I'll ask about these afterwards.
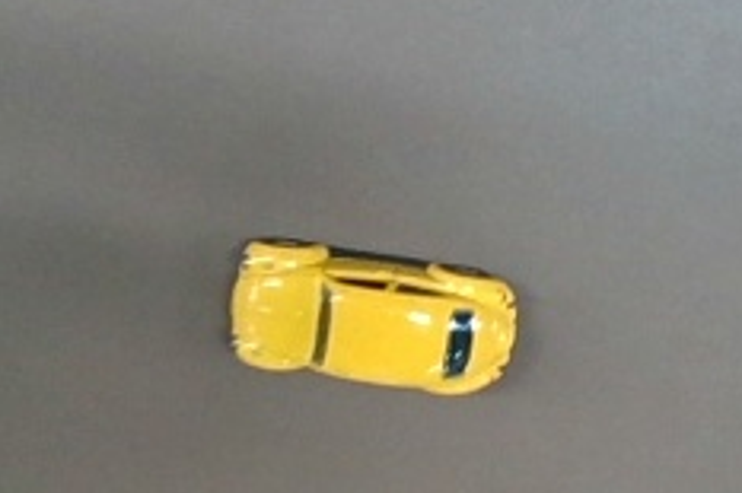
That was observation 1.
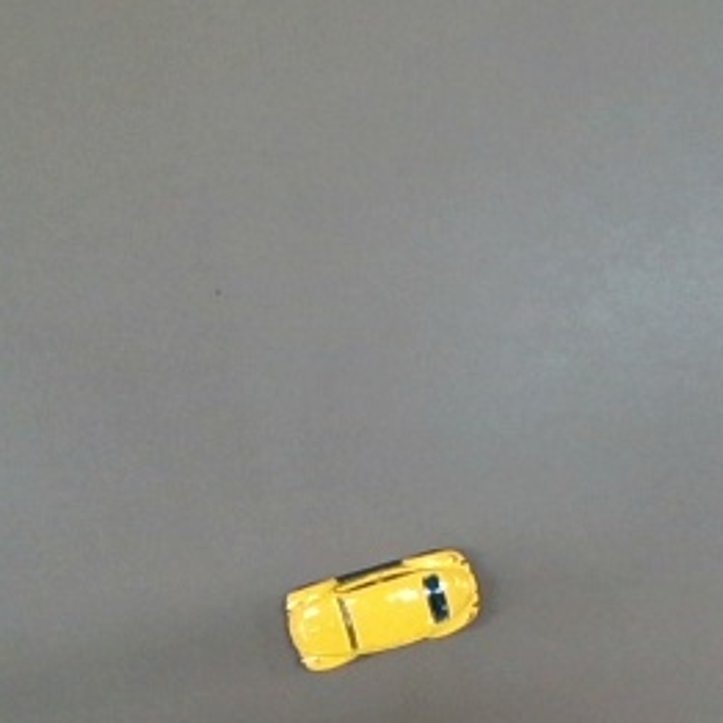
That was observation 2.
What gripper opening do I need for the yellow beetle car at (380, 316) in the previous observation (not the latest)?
around 0.044 m
